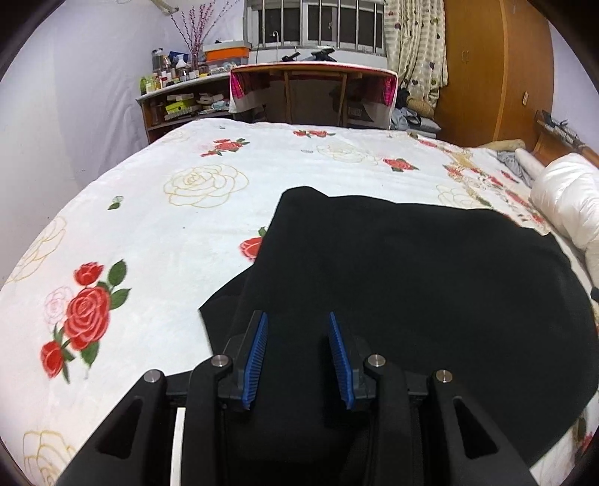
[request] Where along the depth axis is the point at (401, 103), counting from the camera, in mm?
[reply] 1144 mm
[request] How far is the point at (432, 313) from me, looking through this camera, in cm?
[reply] 13.8 cm
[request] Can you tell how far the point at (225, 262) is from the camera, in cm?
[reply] 27.5 cm
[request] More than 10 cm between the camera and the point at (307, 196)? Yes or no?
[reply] yes
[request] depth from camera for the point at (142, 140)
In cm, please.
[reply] 117.1 cm
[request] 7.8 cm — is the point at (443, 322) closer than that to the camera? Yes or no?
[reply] no
